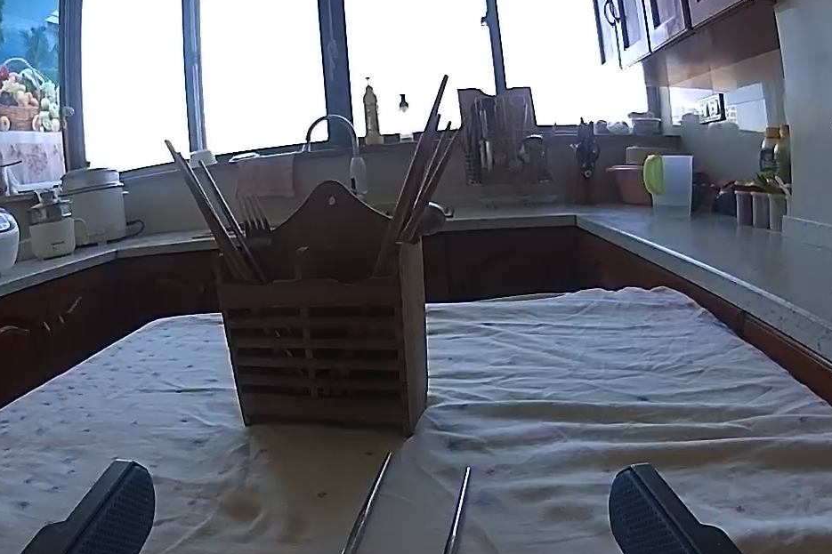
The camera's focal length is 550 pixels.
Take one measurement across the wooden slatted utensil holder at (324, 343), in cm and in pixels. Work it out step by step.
Actual span: about 18.8 cm
Edge pixels: (317, 187), (325, 423)
Span in pixels = sqrt((325 - 317)^2 + (423 - 187)^2) = 236 px
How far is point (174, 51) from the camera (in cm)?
217.5
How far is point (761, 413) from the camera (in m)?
0.334
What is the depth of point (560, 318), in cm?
63.1
